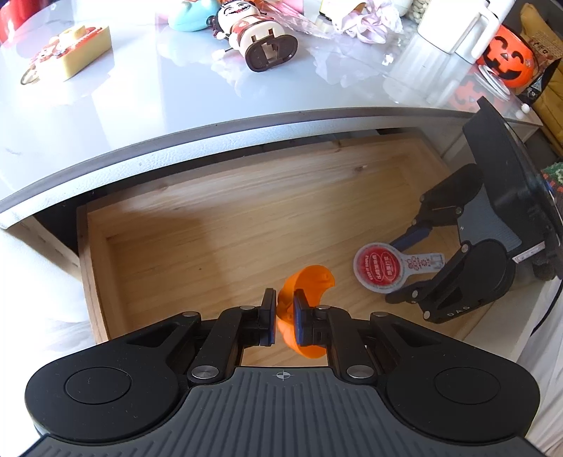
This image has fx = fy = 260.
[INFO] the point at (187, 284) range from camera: 9.2 inches
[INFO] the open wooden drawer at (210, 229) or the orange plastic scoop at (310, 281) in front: The orange plastic scoop
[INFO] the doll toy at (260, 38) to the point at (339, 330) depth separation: 1.0 inches
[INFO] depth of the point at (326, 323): 3.9 inches
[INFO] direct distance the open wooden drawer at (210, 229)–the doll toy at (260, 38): 7.3 inches
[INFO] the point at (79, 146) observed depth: 3.2 inches
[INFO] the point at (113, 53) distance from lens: 4.4 inches
